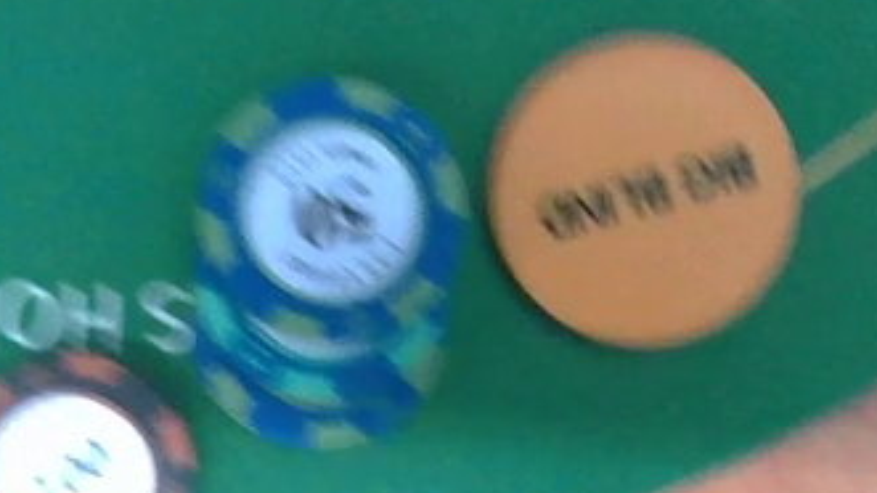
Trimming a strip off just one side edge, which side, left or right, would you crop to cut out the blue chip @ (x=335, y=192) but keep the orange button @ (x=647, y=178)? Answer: left
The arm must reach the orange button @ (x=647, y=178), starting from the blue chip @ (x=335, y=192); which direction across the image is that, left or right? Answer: right
